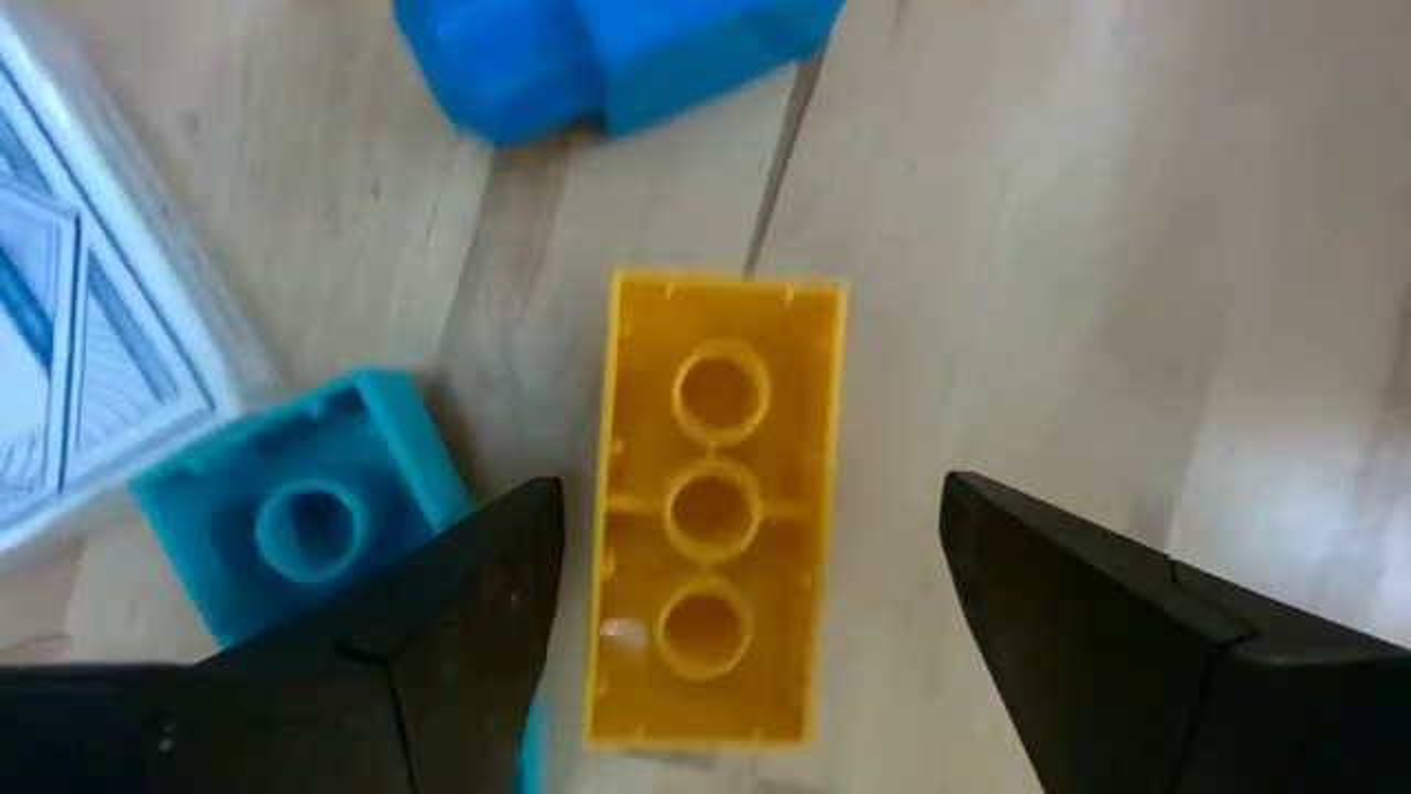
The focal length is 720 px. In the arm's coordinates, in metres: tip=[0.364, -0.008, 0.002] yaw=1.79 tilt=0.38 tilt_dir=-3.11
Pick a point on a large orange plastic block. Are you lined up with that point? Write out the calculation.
Large orange plastic block: at (722, 342)
Where the gripper would land: (773, 513)
Offset right in the image ≈ -0.009 m
Offset up in the image ≈ 0.025 m
Image right, in the arm's axes = (cos(yaw), sin(yaw)) = (cos(1.79), sin(1.79)) = (-0.217, 0.976)
Image up, in the arm's axes = (-sin(yaw), cos(yaw)) = (-0.976, -0.217)
Move = offset right × image right + offset up × image up = -0.009 × (-0.217, 0.976) + 0.025 × (-0.976, -0.217) = (-0.022, -0.014) m
New position = tip + move = (0.364, -0.008) + (-0.022, -0.014) = (0.342, -0.022) m
Length of the move = √((-0.022)² + (-0.014)²) = 0.026 m
Lined up (within 0.02 m)? 0.026 ≥ 0.02, so no
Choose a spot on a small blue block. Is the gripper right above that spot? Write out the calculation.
Small blue block: at (296, 499)
Where the gripper would land: (773, 513)
Offset right in the image ≈ -0.065 m
Offset up in the image ≈ 0.004 m
Image right, in the arm's axes = (cos(yaw), sin(yaw)) = (cos(1.79), sin(1.79)) = (-0.217, 0.976)
Image up, in the arm's axes = (-sin(yaw), cos(yaw)) = (-0.976, -0.217)
Move = offset right × image right + offset up × image up = -0.065 × (-0.217, 0.976) + 0.004 × (-0.976, -0.217) = (0.010, -0.064) m
New position = tip + move = (0.364, -0.008) + (0.010, -0.064) = (0.374, -0.072) m
Length of the move = √(0.010² + (-0.064)²) = 0.065 m
Lined up (within 0.02 m)? 0.065 ≥ 0.02, so no
